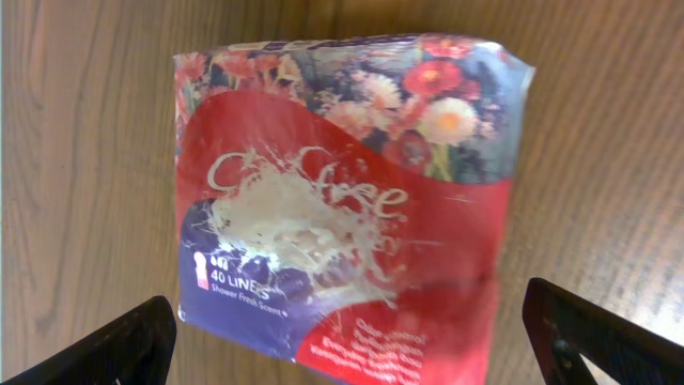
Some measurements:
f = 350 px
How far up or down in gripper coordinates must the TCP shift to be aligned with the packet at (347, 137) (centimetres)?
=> Up 4.1 centimetres.
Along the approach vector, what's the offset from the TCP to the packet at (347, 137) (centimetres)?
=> 3.4 centimetres.
